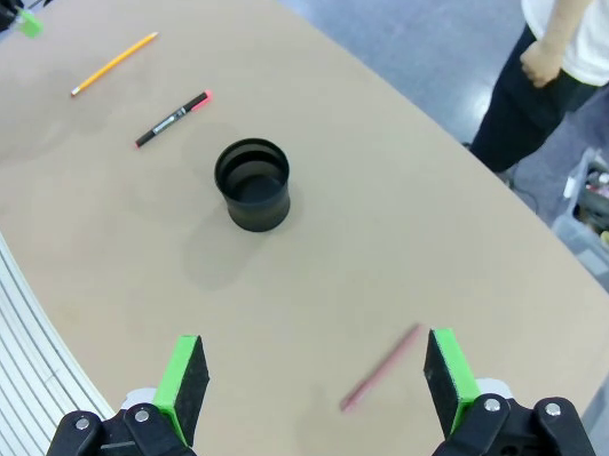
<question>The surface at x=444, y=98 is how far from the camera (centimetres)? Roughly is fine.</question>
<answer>The camera is 174cm from the surface at x=444, y=98.</answer>
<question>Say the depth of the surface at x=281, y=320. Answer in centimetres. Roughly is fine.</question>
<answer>Close to 50cm.</answer>
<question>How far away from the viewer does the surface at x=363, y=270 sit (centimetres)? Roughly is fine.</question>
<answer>Roughly 52cm from the viewpoint.</answer>
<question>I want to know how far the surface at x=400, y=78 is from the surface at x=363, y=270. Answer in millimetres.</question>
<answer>Approximately 1491mm.</answer>
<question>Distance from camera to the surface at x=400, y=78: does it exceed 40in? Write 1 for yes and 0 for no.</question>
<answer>1</answer>
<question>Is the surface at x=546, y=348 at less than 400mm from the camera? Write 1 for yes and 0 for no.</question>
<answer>0</answer>
